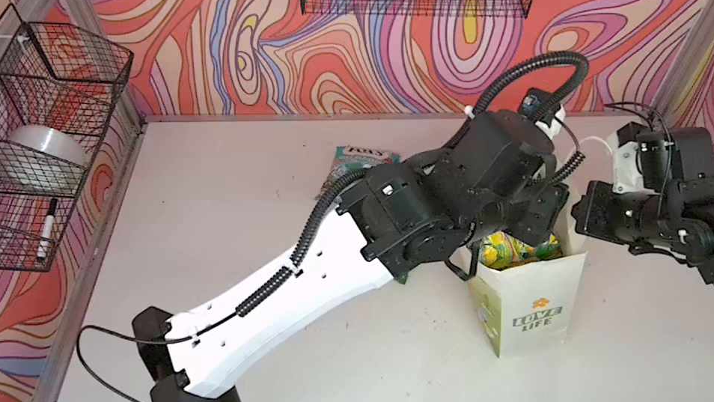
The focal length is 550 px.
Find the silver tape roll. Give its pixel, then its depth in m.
(50, 144), 0.748 m
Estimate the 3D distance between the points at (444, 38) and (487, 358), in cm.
62.8
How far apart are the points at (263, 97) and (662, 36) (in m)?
0.860
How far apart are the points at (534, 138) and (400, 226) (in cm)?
13.3
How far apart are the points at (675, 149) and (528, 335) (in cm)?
39.0
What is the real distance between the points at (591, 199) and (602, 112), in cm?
72.8
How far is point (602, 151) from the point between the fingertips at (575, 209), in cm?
10.1
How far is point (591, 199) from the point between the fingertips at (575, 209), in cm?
11.1
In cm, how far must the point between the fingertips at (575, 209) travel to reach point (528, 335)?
20.7
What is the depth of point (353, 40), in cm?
113.6
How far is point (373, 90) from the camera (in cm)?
123.3
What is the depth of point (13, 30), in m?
0.817
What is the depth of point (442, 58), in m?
1.180
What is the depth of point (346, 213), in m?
0.441
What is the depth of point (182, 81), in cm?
120.0
